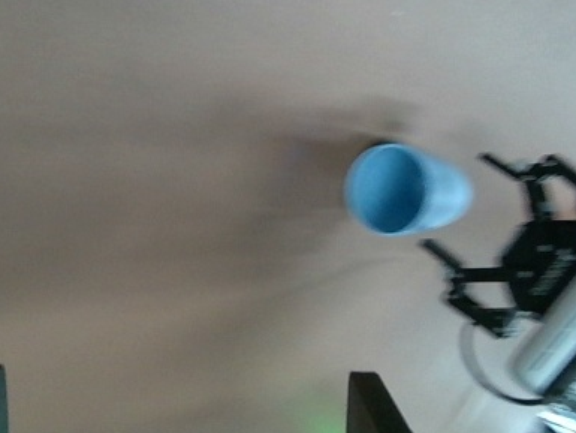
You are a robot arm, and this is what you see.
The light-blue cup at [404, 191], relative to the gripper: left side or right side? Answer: right
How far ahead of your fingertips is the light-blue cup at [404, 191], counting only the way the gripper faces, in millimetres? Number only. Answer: 376
